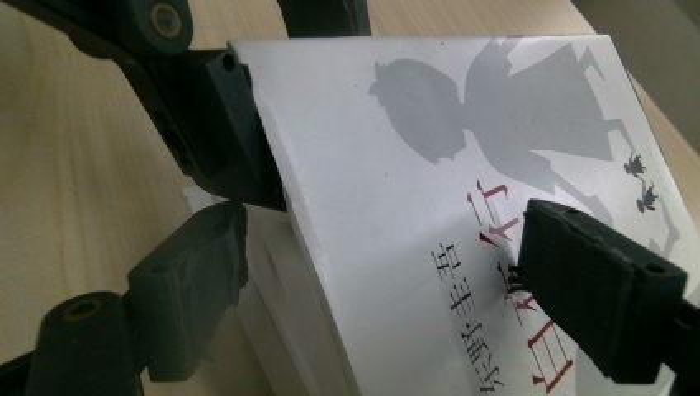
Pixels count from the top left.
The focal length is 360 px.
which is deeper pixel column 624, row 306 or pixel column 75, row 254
In this photo, of pixel column 624, row 306 and pixel column 75, row 254, the more distant one is pixel column 75, row 254.
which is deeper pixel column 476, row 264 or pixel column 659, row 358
In this photo, of pixel column 476, row 264 and pixel column 659, row 358, the more distant one is pixel column 476, row 264.
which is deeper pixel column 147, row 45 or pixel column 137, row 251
In this photo, of pixel column 147, row 45 and pixel column 137, row 251, the more distant one is pixel column 137, row 251.
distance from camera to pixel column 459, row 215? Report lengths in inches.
The range from the camera to pixel column 459, row 215 is 3.3 inches.
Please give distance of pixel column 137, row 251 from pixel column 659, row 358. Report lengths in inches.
Pixel column 137, row 251 and pixel column 659, row 358 are 5.3 inches apart.
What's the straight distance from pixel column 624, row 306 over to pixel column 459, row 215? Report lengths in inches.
A straight line from pixel column 624, row 306 to pixel column 459, row 215 would be 1.4 inches long.
